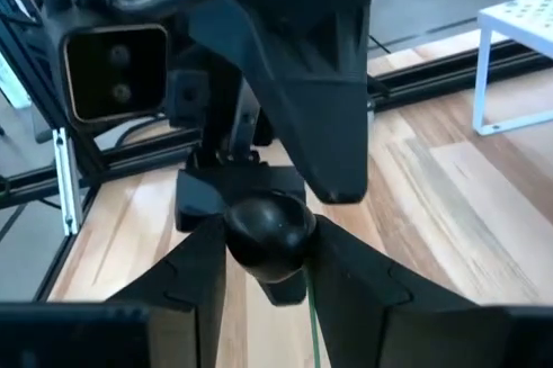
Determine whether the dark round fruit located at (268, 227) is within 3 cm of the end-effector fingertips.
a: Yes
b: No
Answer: a
